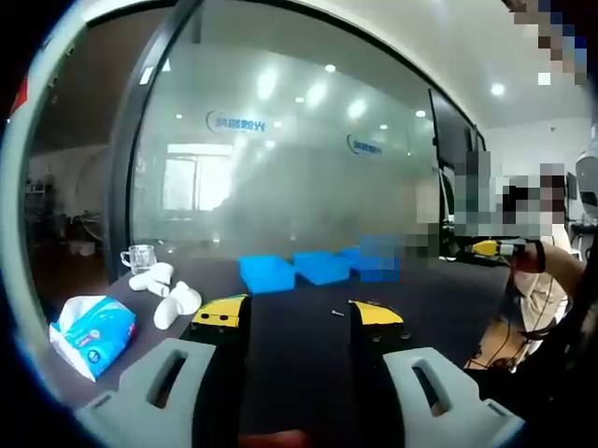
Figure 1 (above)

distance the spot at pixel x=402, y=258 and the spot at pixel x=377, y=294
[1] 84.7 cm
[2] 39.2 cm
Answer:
2
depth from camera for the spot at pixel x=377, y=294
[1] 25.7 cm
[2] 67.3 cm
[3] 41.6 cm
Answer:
3
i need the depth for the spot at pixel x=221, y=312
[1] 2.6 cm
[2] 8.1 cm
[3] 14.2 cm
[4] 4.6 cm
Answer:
2
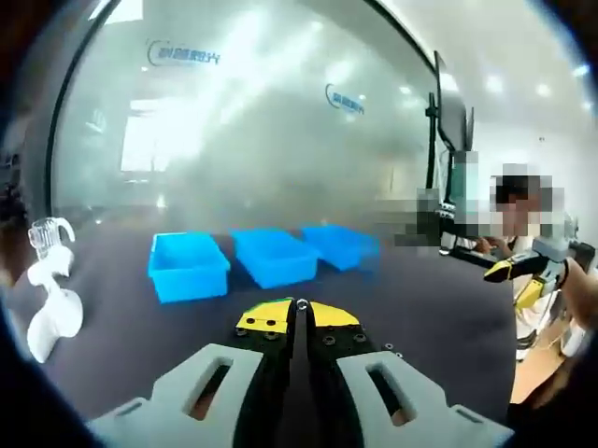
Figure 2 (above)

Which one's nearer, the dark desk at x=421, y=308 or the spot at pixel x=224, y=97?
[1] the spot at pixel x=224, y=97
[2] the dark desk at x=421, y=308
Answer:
2
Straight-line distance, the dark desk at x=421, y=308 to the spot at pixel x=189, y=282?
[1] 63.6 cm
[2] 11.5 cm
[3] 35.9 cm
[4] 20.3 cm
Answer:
3
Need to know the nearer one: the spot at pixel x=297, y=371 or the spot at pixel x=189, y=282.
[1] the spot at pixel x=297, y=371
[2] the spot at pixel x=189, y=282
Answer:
1
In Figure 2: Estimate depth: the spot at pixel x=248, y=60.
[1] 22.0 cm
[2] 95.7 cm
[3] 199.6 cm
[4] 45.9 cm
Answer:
4
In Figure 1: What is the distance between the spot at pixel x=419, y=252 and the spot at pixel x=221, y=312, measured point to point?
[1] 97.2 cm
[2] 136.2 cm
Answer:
1
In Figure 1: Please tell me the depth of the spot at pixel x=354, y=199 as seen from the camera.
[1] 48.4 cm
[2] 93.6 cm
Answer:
2
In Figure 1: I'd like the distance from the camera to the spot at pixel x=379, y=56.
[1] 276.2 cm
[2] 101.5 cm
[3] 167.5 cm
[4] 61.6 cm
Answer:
2
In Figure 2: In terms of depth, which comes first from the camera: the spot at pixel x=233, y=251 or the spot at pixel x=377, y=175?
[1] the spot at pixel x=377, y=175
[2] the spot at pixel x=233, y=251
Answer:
2
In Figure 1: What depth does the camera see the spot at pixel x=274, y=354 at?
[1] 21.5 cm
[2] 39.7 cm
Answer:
1
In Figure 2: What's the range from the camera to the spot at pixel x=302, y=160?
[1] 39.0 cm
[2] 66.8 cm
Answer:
2
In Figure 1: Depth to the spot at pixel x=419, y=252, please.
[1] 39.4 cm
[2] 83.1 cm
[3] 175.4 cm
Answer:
2
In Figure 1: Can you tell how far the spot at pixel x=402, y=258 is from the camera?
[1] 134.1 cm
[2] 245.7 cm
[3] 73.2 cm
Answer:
3
